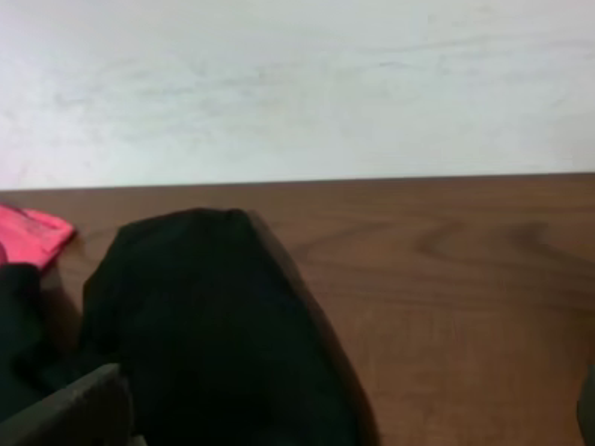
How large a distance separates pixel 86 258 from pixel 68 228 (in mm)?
73

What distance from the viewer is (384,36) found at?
1.353 feet

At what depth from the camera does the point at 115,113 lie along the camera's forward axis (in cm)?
59.7

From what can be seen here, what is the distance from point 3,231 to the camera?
0.717 meters

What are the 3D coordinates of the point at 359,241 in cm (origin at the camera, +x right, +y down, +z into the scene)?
(6.4, 1.9, 49.6)

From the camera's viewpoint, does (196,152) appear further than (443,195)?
Yes

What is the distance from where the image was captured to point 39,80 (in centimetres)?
59.2

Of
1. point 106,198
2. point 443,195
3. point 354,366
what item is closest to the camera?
point 354,366

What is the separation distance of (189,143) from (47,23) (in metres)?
0.182

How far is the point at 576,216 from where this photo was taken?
0.424 m

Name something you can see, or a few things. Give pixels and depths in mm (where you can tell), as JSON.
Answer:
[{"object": "pale wall", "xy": [356, 61], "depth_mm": 440}, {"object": "black garment", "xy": [213, 347]}]

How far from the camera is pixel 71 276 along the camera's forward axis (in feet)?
2.036

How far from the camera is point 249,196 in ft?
1.977

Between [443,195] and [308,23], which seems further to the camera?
[443,195]

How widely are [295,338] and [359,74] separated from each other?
246 mm

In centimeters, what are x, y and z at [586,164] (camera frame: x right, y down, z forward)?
(28.0, -5.6, 44.5)

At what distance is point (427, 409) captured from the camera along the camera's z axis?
14.40 inches

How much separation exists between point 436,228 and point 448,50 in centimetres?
16.7
